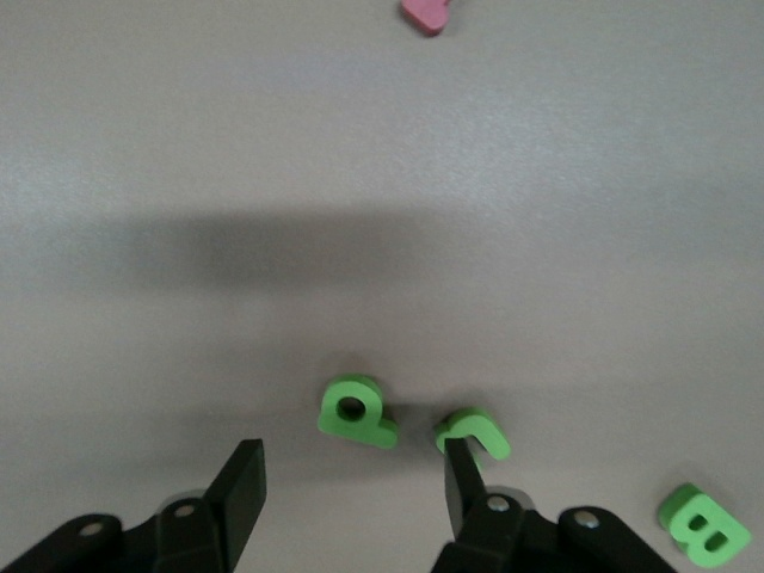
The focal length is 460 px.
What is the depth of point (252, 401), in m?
0.19
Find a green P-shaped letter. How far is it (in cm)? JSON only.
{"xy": [351, 406], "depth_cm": 18.5}
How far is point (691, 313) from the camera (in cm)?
17.6
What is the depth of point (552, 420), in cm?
18.5
